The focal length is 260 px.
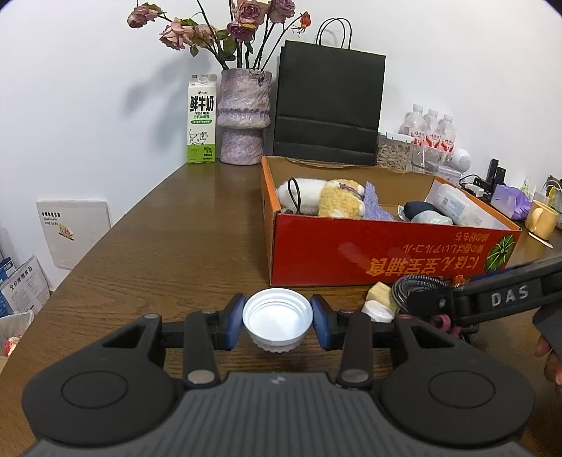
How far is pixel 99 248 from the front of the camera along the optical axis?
25.8 cm

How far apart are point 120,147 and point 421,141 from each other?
2.981 feet

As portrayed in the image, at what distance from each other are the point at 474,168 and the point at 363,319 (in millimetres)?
963

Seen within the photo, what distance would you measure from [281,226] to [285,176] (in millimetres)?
225

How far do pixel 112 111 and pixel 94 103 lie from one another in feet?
0.279

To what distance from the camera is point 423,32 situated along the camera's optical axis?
526mm

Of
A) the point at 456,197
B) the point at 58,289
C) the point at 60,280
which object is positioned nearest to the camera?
the point at 58,289

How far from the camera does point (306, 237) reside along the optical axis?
20.2 centimetres

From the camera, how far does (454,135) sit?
64.2 centimetres

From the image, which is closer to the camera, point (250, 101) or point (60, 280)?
point (250, 101)

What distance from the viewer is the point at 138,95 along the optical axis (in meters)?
0.617

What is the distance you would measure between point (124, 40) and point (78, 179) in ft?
1.648

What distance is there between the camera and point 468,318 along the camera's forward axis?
115mm

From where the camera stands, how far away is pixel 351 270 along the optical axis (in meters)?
0.224

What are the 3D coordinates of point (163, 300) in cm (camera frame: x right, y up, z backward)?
(-9.8, -5.5, -20.2)

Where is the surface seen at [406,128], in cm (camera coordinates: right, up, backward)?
(37.1, 31.0, -65.5)

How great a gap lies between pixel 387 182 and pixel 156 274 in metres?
0.386

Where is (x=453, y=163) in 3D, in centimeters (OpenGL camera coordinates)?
(55.0, 22.4, -67.3)

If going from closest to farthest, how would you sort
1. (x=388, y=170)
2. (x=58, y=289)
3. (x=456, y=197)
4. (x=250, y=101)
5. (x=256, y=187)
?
(x=58, y=289) → (x=456, y=197) → (x=388, y=170) → (x=256, y=187) → (x=250, y=101)

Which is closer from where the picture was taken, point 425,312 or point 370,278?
point 425,312

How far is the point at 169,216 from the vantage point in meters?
0.345

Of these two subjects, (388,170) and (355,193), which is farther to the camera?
(388,170)

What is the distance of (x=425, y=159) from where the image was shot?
0.607 meters
